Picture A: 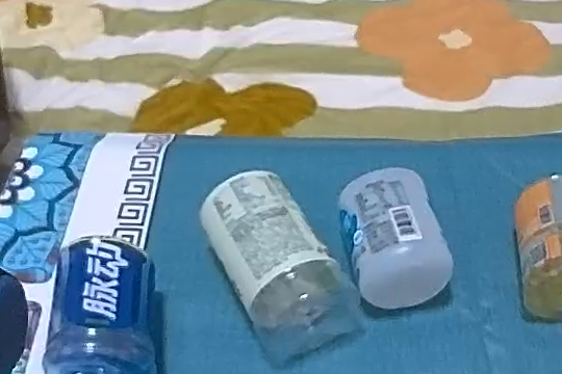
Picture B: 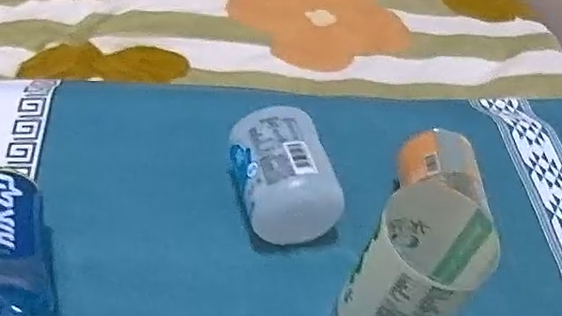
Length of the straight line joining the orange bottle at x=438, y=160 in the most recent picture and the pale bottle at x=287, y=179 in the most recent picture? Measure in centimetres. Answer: 11.1 centimetres
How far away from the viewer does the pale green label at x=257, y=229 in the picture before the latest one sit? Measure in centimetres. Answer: 37.6 centimetres
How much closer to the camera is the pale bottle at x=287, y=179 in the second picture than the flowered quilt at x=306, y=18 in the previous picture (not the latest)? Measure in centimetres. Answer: 65.7 centimetres
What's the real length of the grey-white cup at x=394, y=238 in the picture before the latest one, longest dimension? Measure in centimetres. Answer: 9.2 centimetres
